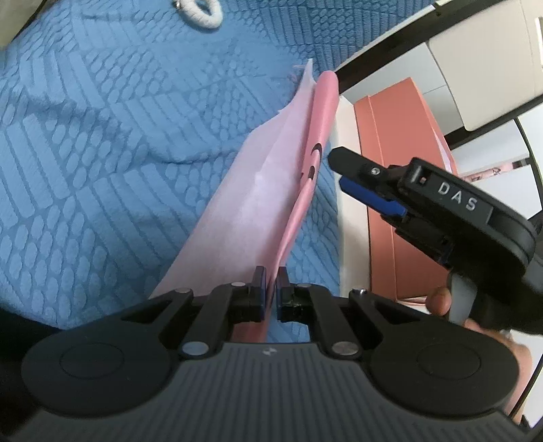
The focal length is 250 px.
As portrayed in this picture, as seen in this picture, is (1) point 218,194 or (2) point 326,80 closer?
(1) point 218,194

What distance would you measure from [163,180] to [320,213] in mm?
160

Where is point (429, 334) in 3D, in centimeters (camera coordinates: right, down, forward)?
(4.7, 3.5, 5.6)

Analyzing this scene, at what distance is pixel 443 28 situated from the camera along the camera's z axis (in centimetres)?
23.7

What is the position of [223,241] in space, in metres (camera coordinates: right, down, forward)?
(-0.028, 0.019, 0.167)

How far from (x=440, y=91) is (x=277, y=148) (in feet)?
2.488

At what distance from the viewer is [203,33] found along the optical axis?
8.57 inches

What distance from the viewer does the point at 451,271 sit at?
12.5cm

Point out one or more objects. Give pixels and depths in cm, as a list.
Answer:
- blue quilted bedspread (102, 153): 13.5 cm

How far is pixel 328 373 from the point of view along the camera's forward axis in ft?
0.160

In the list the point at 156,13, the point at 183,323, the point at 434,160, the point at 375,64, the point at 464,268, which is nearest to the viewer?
the point at 183,323

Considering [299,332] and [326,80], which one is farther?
[326,80]

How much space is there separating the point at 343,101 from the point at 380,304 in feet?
1.276

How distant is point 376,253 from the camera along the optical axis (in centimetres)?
30.4

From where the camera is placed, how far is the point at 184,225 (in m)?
0.163

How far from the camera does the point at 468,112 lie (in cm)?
37.7

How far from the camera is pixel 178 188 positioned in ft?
0.547

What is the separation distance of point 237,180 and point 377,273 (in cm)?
21.6
